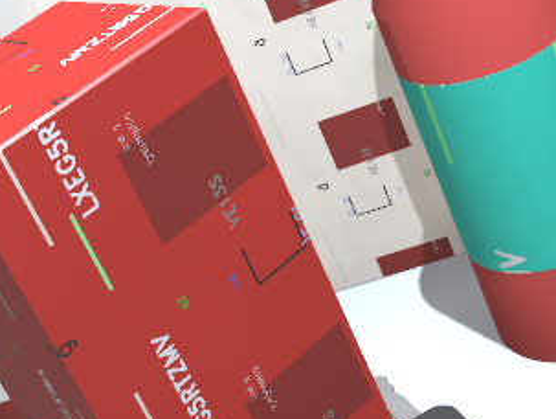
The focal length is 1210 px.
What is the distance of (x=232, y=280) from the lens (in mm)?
285

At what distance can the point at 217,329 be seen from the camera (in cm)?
28.4

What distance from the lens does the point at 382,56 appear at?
46.8cm

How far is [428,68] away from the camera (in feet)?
1.256

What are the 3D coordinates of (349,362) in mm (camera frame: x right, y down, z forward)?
(18, 39, 312)

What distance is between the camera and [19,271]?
0.250 meters

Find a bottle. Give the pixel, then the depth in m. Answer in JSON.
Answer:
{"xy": [494, 67], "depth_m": 0.375}

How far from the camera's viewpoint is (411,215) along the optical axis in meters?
0.504

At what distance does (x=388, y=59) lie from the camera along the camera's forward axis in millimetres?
469

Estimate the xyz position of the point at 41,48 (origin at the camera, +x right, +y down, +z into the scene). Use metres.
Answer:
(-0.058, -0.039, 0.290)

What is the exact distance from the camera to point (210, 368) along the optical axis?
0.285 m
